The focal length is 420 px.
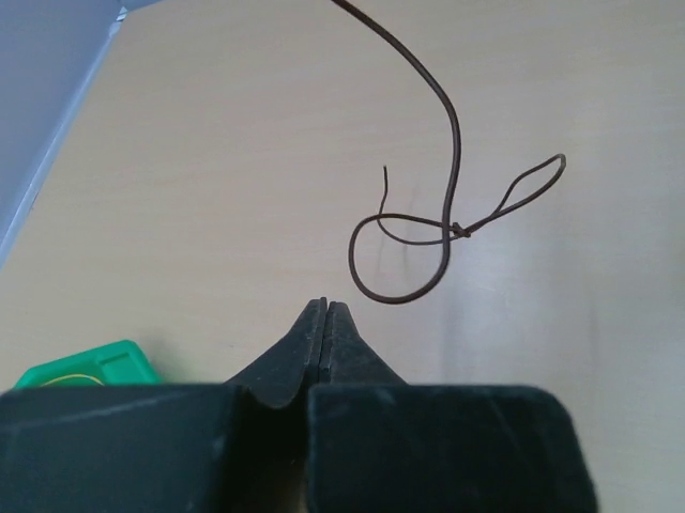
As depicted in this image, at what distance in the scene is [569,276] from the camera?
0.772 ft

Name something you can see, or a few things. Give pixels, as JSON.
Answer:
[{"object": "brown cable", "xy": [455, 172]}]

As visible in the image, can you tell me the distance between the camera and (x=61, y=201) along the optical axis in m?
0.490

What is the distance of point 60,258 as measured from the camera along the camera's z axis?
446mm

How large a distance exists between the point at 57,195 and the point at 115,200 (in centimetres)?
11.4

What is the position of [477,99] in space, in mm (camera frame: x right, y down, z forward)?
(97, -120, 306)

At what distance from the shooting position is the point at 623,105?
10.25 inches

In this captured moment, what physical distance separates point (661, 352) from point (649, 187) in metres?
0.094

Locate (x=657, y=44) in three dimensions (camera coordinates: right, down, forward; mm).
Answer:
(201, -140, 267)

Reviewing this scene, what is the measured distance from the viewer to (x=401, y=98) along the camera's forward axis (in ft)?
1.102

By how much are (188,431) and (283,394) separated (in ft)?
0.124

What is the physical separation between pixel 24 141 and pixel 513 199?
59.9cm

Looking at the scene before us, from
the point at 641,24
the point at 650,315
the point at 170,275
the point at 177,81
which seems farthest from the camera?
the point at 177,81

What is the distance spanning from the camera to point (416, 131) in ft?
1.042

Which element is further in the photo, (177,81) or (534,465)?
(177,81)

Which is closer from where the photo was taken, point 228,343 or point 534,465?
point 534,465

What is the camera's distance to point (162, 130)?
46.1cm

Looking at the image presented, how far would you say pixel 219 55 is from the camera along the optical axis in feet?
1.552
